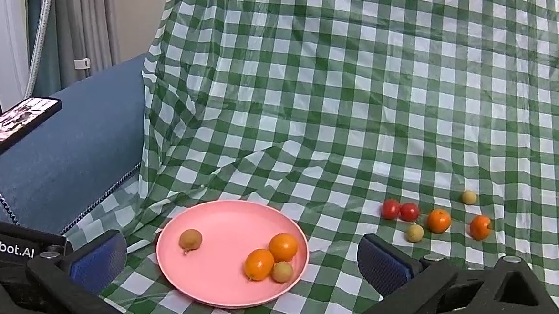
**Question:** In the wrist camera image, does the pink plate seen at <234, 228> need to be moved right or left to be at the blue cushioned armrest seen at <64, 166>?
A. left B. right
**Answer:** A. left

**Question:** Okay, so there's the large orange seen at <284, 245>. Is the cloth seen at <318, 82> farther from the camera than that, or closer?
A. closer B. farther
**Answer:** B. farther

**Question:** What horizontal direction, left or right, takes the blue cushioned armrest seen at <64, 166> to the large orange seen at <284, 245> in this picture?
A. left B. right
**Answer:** B. right

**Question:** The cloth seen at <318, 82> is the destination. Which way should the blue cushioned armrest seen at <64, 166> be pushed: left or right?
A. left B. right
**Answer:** B. right

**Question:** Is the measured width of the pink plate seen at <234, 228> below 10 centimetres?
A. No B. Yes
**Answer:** A. No

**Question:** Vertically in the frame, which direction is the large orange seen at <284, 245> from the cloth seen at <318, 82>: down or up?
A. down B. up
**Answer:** A. down

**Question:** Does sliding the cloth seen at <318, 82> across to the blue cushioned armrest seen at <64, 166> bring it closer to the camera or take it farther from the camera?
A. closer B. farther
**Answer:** A. closer

